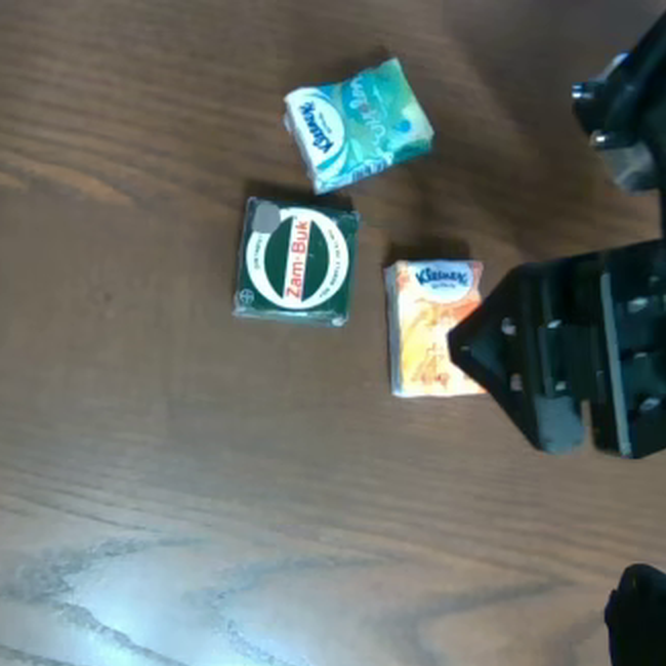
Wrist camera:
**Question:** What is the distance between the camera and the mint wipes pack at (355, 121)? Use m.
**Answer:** 0.36 m.

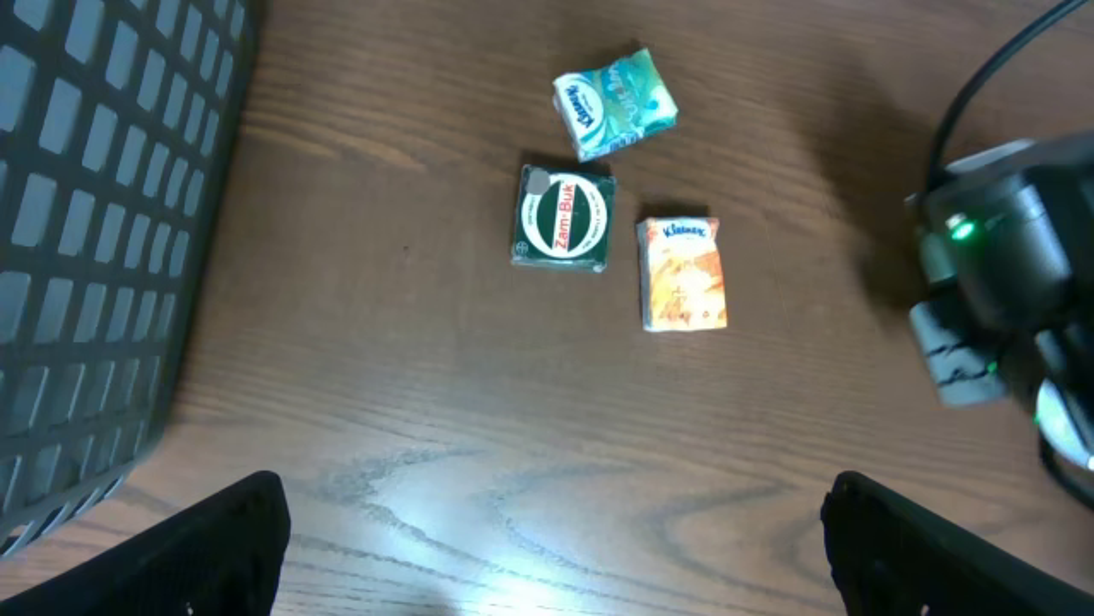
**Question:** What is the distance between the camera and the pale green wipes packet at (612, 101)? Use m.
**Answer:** 0.36 m.

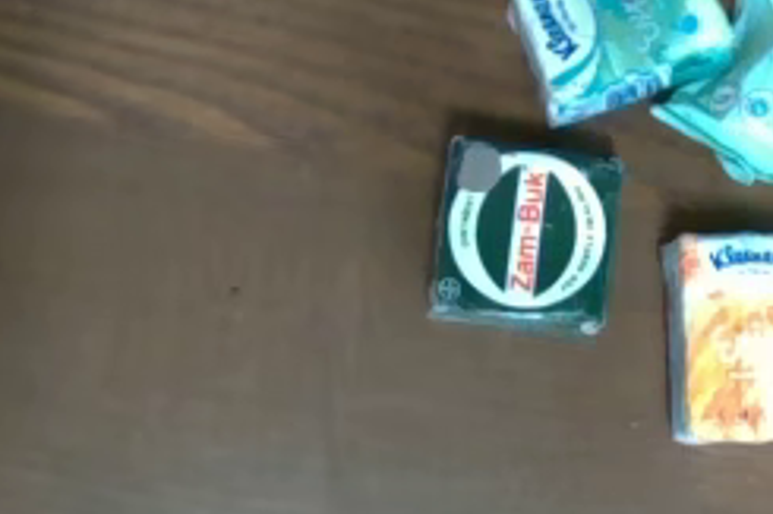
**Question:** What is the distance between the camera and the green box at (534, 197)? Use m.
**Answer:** 0.36 m.

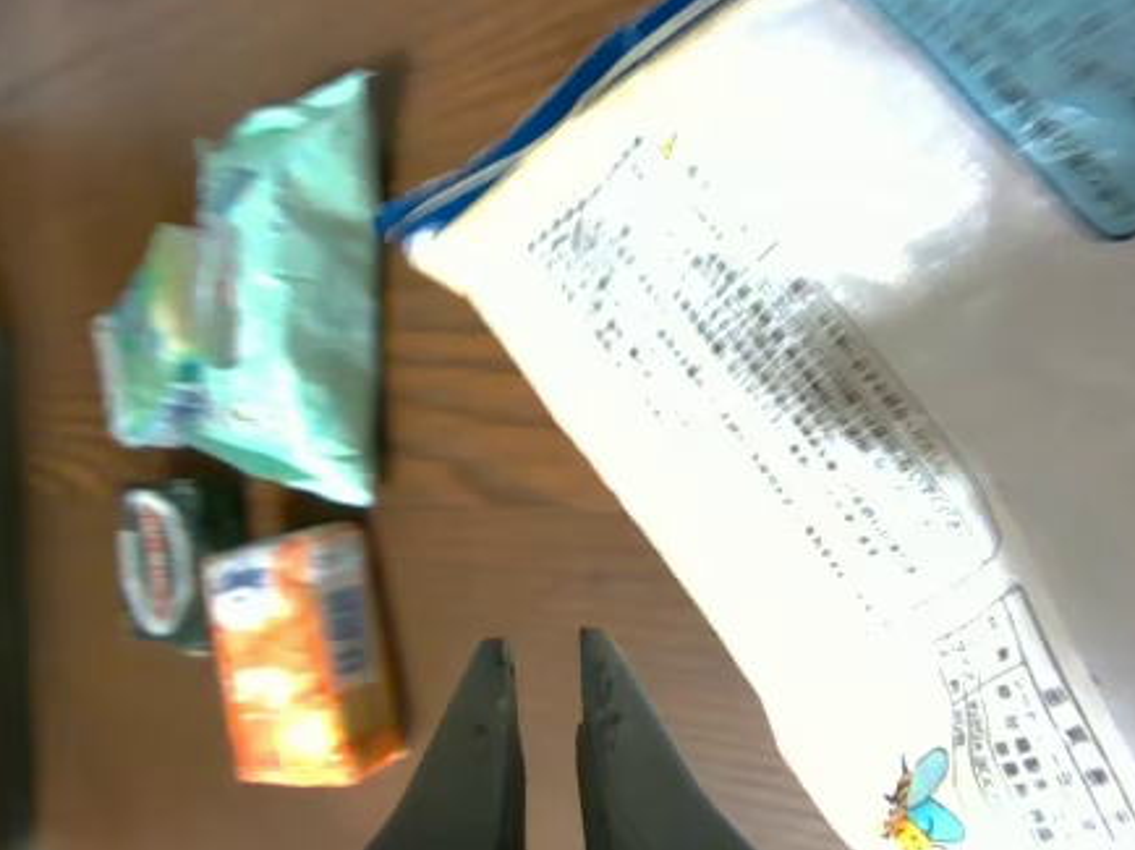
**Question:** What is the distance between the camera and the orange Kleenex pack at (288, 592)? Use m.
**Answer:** 0.25 m.

